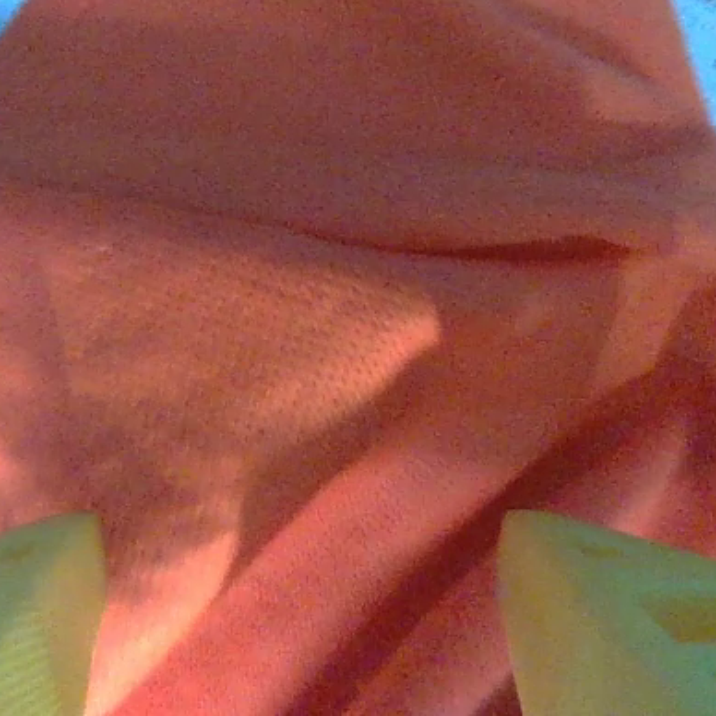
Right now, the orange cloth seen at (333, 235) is 5 cm from the gripper tips.
